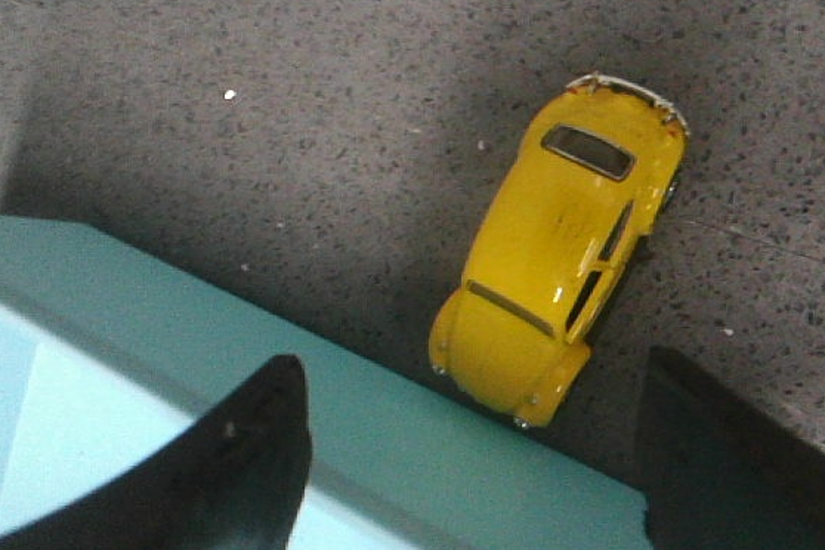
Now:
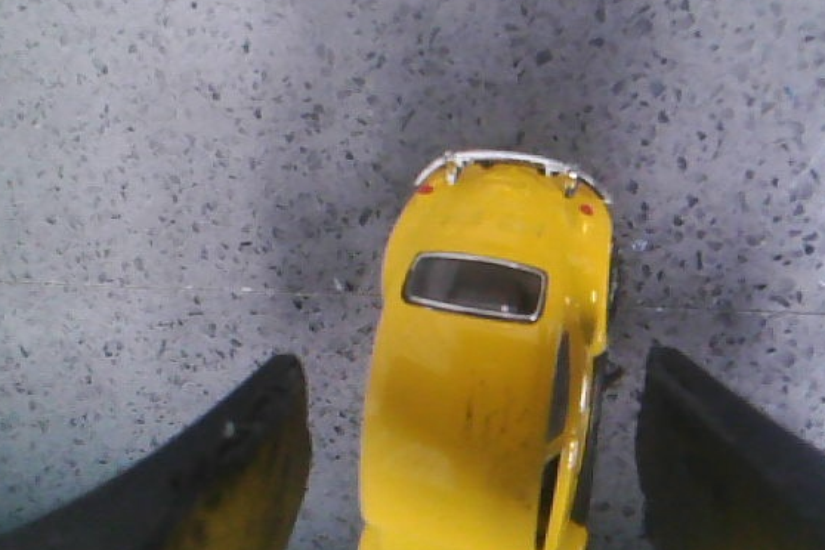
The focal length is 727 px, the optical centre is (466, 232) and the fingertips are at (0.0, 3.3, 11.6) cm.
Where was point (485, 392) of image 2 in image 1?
[574, 210]
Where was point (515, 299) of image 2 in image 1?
[610, 165]
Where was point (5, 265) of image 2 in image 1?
[251, 64]
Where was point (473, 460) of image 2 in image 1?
[552, 248]
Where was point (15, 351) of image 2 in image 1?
[234, 125]
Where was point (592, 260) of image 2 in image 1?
[663, 166]
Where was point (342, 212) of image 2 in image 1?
[503, 97]
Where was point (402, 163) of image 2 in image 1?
[557, 76]
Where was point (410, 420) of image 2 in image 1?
[521, 214]
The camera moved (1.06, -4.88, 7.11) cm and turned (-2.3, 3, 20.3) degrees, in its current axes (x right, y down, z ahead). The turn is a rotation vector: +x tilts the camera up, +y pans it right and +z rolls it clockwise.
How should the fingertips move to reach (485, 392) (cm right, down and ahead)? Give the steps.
Match in image 1: (574, 210)
Lens distortion: small
With the camera's turn undone = (574, 210) rotated by (2.3, -3, -20.3) degrees = (517, 152)
Parallax in y = 152 - 392 = -240 px
Pixels from centre = 152 - 232 = -80 px
Depth = (focal length × move down - pixels from centre × move ahead) / parallax = (727 × (-4.88) - (-80) × 7.11) / (-240) = (-3547.76 - (-568.8)) / (-240) = -2978.96 / (-240) = 12.4 cm
Right of the camera = (x - centre x) × depth / focal length = (485 - 466) × 12.4 / 727 = 0.3 cm
Down from the camera = (y - centre y) × depth / focal length = (392 - 232) × 12.4 / 727 = 2.7 cm
Offset = (right, down, depth) - fingertips = (0.3, 2.7, 12.4) - (0.0, 3.3, 11.6) = (0.3, -0.6, 0.8) cm
Would closing now pinch that exact spot? maybe
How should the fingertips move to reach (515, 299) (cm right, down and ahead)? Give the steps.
Match in image 1: (610, 165)
Lens distortion: small
With the camera's turn undone = (610, 165) rotated by (2.3, -3, -20.3) degrees = (535, 98)
Parallax in y = 98 - 299 = -201 px
Pixels from centre = 98 - 232 = -134 px
Depth = (focal length × move down - pixels from centre × move ahead) / parallax = (727 × (-4.88) - (-134) × 7.11) / (-201) = (-3547.76 - (-952.74)) / (-201) = -2595.02 / (-201) = 12.9 cm
Right of the camera = (x - centre x) × depth / focal length = (515 - 466) × 12.9 / 727 = 0.9 cm
Down from the camera = (y - centre y) × depth / focal length = (299 - 232) × 12.9 / 727 = 1.2 cm
Offset = (right, down, depth) - fingertips = (0.9, 1.2, 12.9) - (0.0, 3.3, 11.6) = (0.9, -2.1, 1.3) cm
Would closing now pinch that exact spot? no
